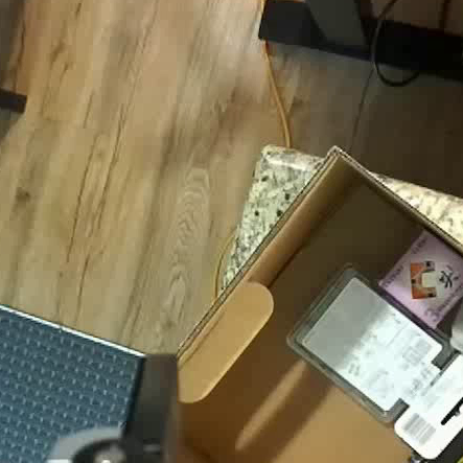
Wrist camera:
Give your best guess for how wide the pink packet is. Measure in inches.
2.4 inches
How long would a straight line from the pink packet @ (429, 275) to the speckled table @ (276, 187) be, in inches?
6.5 inches
